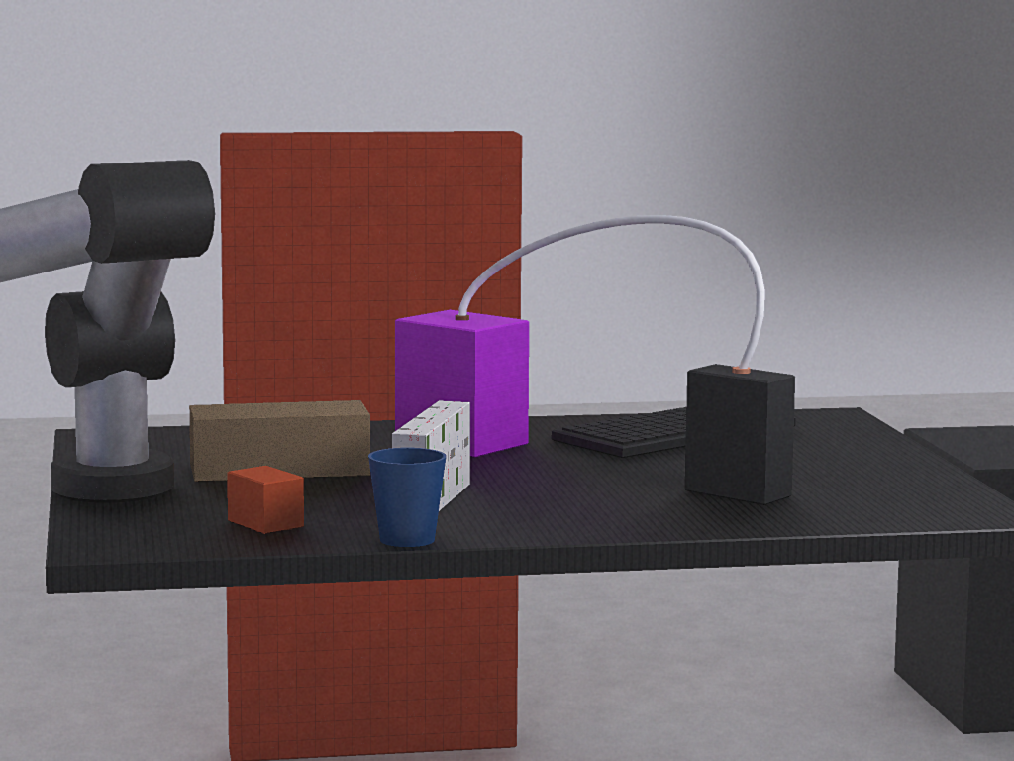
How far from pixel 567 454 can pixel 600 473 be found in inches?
4.22

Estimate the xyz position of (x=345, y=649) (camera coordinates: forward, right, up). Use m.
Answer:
(4.096, -0.282, -0.468)

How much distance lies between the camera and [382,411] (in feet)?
13.222

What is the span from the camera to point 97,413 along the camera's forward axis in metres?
2.587

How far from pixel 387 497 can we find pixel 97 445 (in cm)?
39.1

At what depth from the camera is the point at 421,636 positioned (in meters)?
4.115

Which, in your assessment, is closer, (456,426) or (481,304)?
(456,426)

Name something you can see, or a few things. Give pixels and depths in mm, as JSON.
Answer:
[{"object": "box", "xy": [280, 438], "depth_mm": 2692}, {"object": "block", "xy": [265, 499], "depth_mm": 2441}]

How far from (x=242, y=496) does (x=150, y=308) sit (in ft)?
0.793

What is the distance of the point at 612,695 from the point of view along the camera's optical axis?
4.483 metres

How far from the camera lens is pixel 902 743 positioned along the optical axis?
13.857ft

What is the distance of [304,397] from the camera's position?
13.131ft

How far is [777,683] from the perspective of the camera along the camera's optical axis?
456.3cm

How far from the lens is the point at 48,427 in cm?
689.1

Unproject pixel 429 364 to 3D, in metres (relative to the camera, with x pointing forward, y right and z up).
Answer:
(2.842, -0.094, 0.020)

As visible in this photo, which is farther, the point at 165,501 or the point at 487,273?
the point at 487,273

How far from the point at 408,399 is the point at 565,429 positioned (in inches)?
7.88

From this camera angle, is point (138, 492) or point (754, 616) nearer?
point (138, 492)
